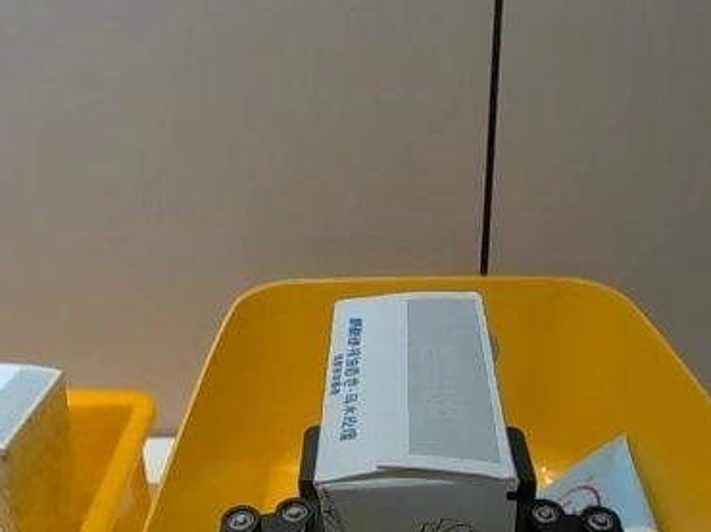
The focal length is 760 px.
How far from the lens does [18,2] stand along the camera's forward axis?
14.88 inches

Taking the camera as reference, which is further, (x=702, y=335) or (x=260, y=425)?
(x=702, y=335)

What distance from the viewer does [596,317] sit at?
15.51 inches

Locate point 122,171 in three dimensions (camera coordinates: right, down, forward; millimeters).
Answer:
(-126, -50, 412)

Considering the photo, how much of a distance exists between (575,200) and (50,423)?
0.952ft

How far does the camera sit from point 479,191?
0.415m

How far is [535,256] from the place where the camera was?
429 mm

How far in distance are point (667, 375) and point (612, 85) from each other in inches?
6.13

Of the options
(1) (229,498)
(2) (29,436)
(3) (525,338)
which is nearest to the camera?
(2) (29,436)

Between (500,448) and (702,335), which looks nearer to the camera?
(500,448)

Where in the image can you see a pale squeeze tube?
[615,507]

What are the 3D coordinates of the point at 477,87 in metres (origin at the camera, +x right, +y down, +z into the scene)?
(0.063, -0.092, 0.393)

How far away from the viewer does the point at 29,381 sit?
339 mm

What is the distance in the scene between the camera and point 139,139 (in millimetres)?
405

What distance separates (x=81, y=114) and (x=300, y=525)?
31.5cm

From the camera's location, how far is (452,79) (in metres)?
0.392

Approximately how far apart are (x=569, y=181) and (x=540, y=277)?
0.056 meters

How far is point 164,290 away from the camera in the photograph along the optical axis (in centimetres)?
44.0
